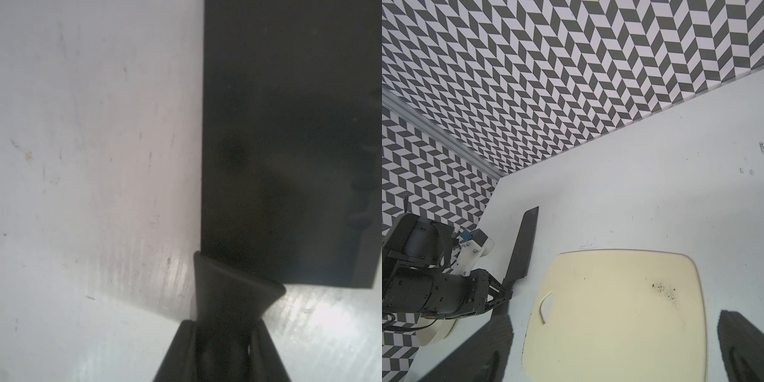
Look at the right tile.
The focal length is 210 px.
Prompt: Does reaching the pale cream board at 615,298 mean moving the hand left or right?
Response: Right for the pale cream board at 615,298.

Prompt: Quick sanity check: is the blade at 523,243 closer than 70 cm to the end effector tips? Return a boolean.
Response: True

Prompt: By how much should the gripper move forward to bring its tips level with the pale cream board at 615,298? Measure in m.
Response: 0.150 m.

